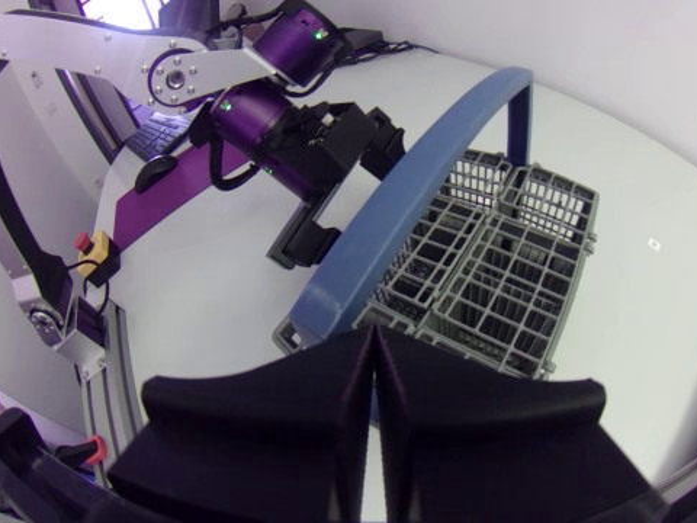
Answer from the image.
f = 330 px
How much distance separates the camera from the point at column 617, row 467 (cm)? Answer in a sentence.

The point at column 617, row 467 sits 2.8 centimeters from the camera.

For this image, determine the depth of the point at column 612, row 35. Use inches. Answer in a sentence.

The point at column 612, row 35 is at a depth of 12.7 inches.

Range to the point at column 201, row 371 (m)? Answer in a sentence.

The point at column 201, row 371 has a depth from the camera of 0.335 meters.

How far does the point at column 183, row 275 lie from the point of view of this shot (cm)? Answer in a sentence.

In camera coordinates, the point at column 183, row 275 has a depth of 43.9 centimeters.

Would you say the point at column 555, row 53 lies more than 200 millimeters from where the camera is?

yes

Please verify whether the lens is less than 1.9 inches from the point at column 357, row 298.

no

